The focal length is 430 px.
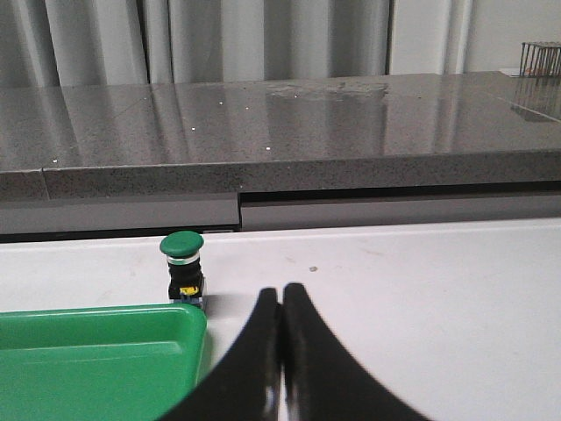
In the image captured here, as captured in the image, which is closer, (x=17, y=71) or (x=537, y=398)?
(x=537, y=398)

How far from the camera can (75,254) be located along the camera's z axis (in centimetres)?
52.4

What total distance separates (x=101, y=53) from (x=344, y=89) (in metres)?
0.613

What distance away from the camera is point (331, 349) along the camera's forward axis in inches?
3.19

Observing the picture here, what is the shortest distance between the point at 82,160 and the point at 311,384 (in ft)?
1.750

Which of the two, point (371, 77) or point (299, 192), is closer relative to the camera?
point (299, 192)

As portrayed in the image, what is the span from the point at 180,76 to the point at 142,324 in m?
0.834

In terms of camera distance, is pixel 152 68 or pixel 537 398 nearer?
pixel 537 398

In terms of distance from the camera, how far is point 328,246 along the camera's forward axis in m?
0.520

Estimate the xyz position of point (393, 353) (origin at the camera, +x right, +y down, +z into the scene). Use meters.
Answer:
(0.096, 0.127, 0.361)

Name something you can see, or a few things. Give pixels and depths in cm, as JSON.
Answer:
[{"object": "green tray", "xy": [88, 352], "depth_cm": 37.3}, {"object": "green button", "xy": [182, 267], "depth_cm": 38.1}]

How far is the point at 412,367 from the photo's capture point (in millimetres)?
347

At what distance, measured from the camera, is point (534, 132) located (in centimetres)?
58.4

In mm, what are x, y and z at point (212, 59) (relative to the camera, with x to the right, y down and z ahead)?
(-168, -363, 1116)

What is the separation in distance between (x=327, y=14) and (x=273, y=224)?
2.266 ft

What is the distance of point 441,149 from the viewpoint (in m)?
0.530

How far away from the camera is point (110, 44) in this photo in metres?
1.057

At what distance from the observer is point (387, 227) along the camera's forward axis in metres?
0.555
